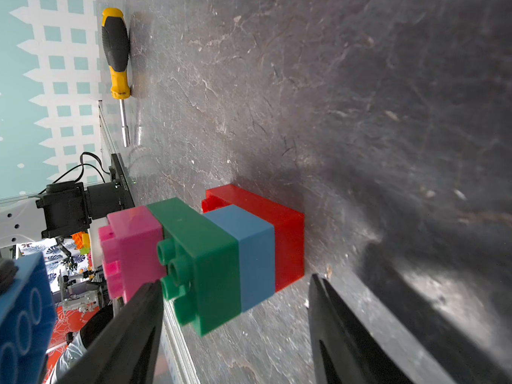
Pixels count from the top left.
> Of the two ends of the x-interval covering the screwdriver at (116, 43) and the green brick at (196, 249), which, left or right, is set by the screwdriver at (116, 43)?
left
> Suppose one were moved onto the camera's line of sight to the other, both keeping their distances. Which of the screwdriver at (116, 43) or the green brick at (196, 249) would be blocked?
the screwdriver
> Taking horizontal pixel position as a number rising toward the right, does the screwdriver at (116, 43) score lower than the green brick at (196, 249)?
yes
